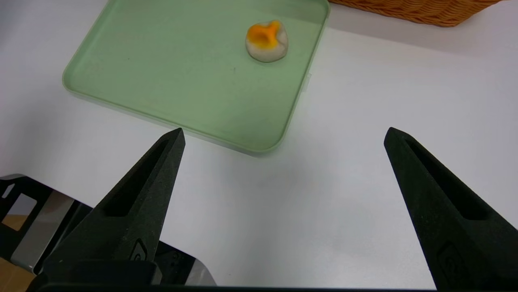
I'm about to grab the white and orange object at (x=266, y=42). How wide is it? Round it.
6 cm.
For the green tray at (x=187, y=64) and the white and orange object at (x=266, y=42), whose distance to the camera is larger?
The green tray.
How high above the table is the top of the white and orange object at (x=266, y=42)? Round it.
5 cm.
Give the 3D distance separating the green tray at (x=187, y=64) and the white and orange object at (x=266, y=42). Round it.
13 cm.
